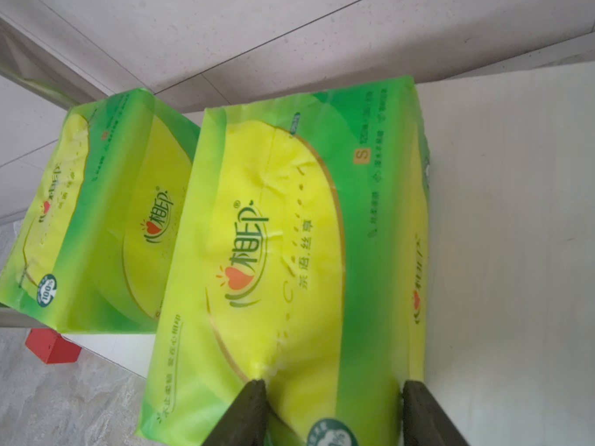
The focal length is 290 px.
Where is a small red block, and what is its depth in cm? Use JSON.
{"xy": [46, 344], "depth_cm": 32.8}
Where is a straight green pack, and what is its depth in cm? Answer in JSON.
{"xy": [84, 274], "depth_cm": 15.8}
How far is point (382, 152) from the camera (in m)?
0.097
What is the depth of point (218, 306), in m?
0.103
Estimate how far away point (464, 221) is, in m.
0.144
